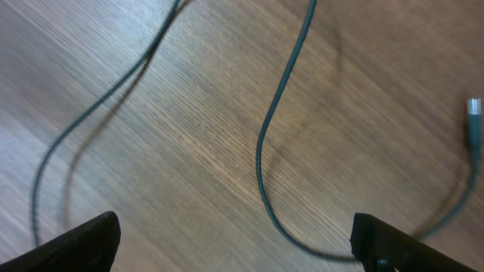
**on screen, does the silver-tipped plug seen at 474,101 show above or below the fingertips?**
Above

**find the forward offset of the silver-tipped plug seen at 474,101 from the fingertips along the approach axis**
12.9 cm

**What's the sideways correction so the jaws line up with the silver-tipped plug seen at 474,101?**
Right 19.8 cm

